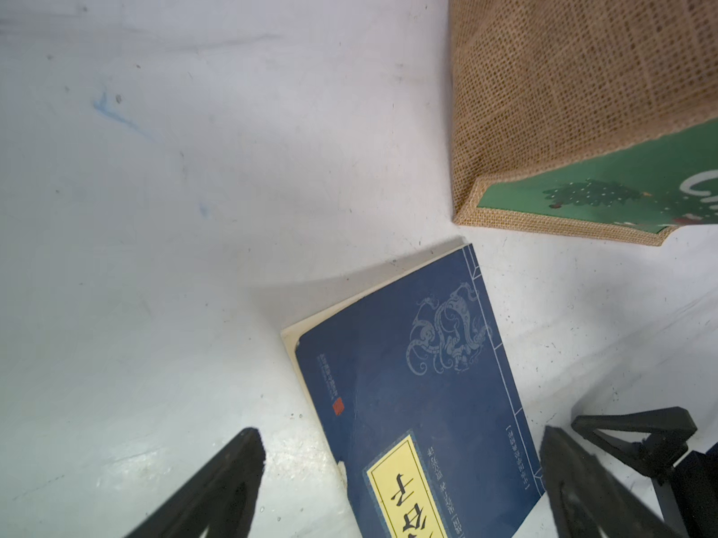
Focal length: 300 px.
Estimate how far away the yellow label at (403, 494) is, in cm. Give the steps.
True size ≈ 3.0 cm
Edge pixels: (379, 504), (428, 486)
Apparent size = sqrt((428 - 379)^2 + (504 - 486)^2) = 52 px
Depth = focal length * true size / apparent size = 300 * 3.0 / 52 = 17.3 cm
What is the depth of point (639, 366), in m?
0.311
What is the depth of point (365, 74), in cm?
17.9
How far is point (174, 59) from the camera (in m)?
0.137
